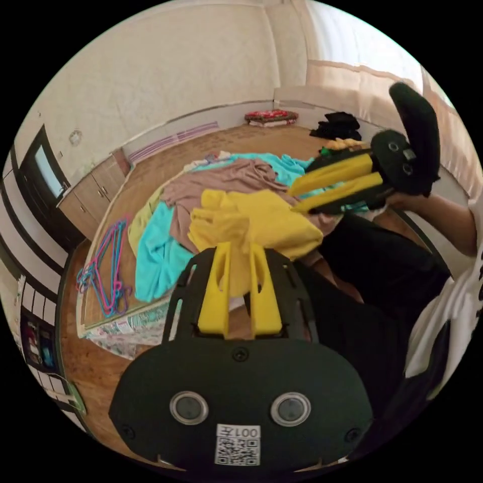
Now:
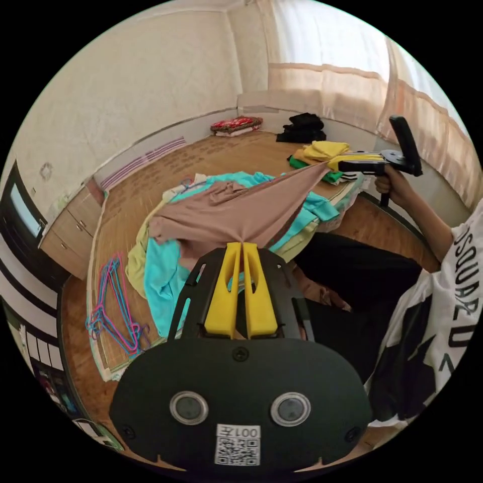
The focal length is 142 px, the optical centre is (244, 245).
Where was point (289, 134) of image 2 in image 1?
[323, 129]
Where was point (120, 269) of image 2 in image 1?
[124, 229]
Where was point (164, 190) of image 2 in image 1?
[187, 163]
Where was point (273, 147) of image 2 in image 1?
[305, 139]
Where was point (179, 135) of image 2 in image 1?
[212, 120]
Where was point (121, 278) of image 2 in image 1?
[122, 237]
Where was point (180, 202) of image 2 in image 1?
[200, 172]
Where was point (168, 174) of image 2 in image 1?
[195, 152]
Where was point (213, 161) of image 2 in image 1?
[241, 145]
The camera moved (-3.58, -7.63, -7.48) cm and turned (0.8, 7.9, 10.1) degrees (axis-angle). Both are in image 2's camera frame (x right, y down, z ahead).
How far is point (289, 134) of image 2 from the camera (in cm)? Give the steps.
In image 1: (323, 129)
Lens distortion: too large to triangulate
Depth ≈ 115.9 cm
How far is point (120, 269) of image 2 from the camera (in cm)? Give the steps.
In image 1: (124, 229)
Lens distortion: too large to triangulate
Depth ≈ 51.7 cm
